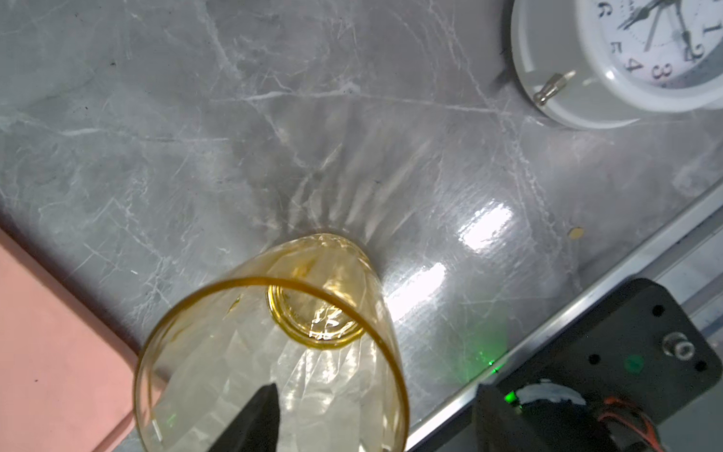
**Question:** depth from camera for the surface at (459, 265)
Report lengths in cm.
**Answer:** About 17.9 centimeters.

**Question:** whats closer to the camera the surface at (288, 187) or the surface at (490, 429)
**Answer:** The surface at (490, 429).

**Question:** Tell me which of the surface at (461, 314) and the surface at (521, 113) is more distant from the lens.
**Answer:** The surface at (461, 314).

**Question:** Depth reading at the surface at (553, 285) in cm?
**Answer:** About 17.9 centimeters.

